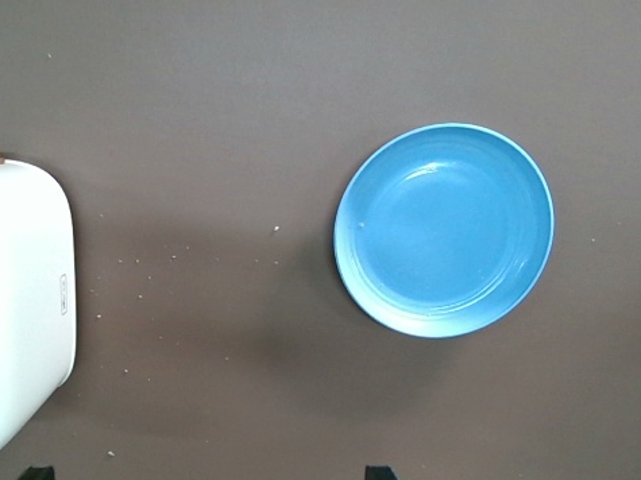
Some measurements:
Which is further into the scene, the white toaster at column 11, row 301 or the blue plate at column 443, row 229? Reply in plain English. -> Of the white toaster at column 11, row 301 and the blue plate at column 443, row 229, the more distant from the viewpoint is the blue plate.
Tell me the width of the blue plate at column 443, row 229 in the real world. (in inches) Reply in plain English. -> The width across the blue plate at column 443, row 229 works out to 7.8 in.
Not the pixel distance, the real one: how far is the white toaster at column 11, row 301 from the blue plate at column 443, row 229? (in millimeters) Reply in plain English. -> A string stretched from the white toaster at column 11, row 301 to the blue plate at column 443, row 229 would measure 380 mm.
